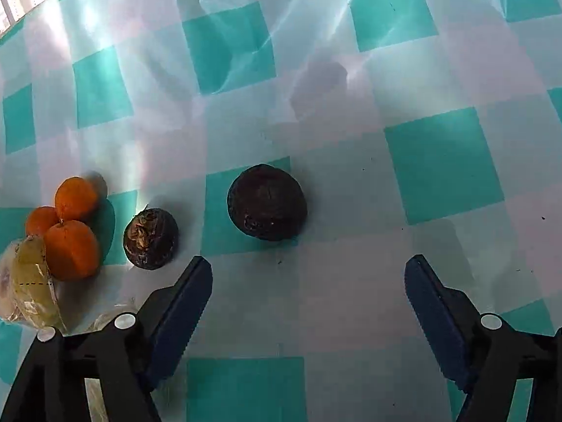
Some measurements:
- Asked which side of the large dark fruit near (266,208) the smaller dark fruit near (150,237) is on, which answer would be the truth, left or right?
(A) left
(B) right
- A
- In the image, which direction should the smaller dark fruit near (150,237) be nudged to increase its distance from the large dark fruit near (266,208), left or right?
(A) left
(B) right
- A
